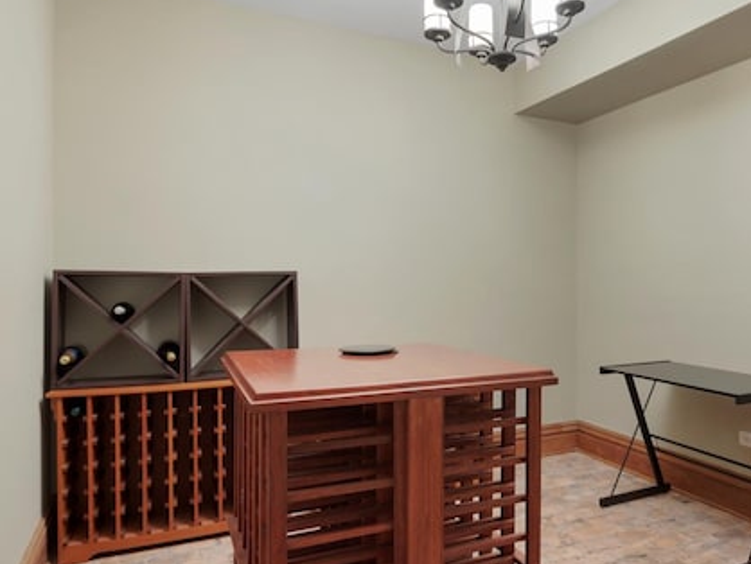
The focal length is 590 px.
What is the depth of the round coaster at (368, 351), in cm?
184.5
